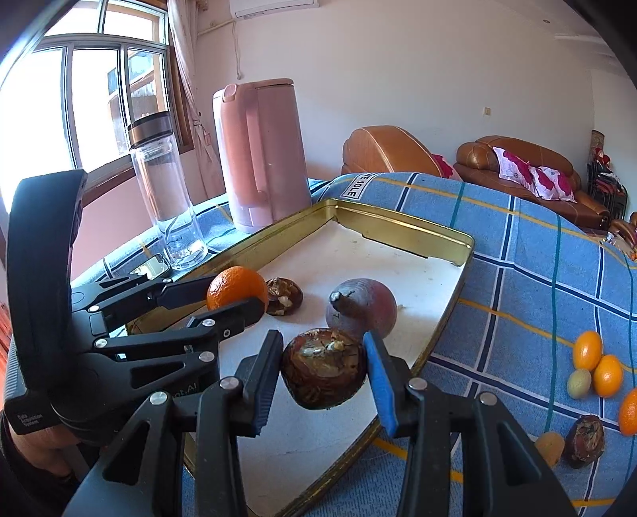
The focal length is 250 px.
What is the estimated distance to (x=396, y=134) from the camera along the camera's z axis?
1134 mm

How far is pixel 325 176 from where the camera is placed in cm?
234.7

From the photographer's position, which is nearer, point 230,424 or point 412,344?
point 230,424

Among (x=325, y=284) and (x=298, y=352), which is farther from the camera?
(x=325, y=284)

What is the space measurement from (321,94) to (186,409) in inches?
97.11

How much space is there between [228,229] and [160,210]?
137 millimetres

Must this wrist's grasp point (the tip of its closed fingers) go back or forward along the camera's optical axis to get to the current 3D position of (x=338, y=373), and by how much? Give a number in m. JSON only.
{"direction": "back", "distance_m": 0.029}

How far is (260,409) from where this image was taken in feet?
0.237

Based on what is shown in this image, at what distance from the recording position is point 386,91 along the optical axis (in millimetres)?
1780

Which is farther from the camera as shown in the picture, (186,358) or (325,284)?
(325,284)

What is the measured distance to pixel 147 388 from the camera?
2.74 inches

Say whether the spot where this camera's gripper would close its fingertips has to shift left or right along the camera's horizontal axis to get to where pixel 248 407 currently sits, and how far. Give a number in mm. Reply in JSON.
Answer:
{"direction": "left", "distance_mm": 25}

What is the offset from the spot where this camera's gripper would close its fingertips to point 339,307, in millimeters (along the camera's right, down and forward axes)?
(10, -15, 25)

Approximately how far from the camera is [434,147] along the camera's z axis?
208.2 cm

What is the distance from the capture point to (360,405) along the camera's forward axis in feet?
0.466

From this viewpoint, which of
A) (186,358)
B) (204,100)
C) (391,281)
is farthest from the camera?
(204,100)

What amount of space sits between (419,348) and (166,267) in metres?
0.334

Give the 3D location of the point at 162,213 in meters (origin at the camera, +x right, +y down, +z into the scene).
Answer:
(-0.208, -0.079, 0.265)

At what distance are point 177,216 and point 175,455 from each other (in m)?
0.302

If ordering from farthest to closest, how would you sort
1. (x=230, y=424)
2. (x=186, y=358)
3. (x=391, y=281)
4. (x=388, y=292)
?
1. (x=391, y=281)
2. (x=388, y=292)
3. (x=186, y=358)
4. (x=230, y=424)

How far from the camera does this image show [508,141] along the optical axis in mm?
1741

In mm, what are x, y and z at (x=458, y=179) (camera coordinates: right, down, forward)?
(1048, -723, 1560)

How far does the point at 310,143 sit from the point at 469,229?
7.360 feet

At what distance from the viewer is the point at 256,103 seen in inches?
9.50

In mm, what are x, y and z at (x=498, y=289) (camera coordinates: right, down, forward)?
(195, 17, 217)

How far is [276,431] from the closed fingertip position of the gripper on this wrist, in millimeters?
70

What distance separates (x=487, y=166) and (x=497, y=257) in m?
2.257
